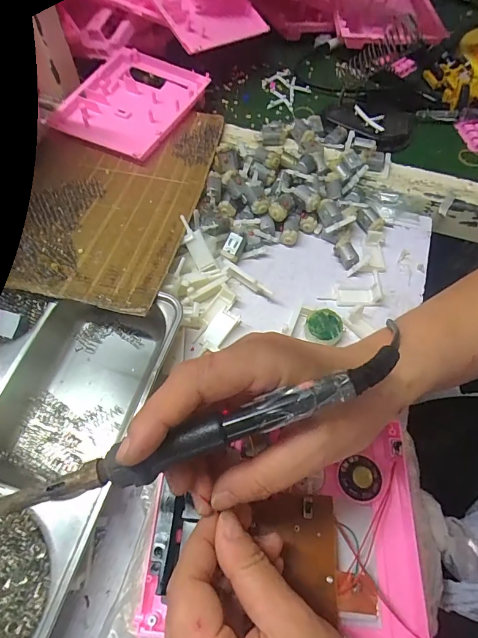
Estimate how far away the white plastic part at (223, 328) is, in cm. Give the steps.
Endpoints: (232, 313), (204, 348)
True size ≈ 4.0 cm
Size in pixels = sqrt((232 - 204)^2 + (348 - 313)^2) = 45 px
Focal length ≈ 380 px
Distance from the camera = focal length * true size / size in pixels = 380 * 4.0 / 45 = 33.8 cm
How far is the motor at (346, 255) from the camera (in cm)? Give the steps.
Endpoints: (337, 242), (353, 266)
True size ≈ 2.9 cm
Size in pixels = sqrt((353 - 337)^2 + (266 - 242)^2) = 29 px
Distance from the camera = focal length * true size / size in pixels = 380 * 2.9 / 29 = 38.0 cm
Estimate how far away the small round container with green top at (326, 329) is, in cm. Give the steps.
Endpoints: (304, 327), (343, 327)
True size ≈ 3.6 cm
Size in pixels = 343 - 304 = 39 px
Distance from the camera = focal length * true size / size in pixels = 380 * 3.6 / 39 = 35.1 cm
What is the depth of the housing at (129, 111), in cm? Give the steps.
Endpoints: (47, 123), (210, 80)
True size ≈ 19.8 cm
Size in pixels = sqrt((210 - 47)^2 + (123 - 80)^2) = 169 px
Distance from the camera = focal length * true size / size in pixels = 380 * 19.8 / 169 = 44.5 cm
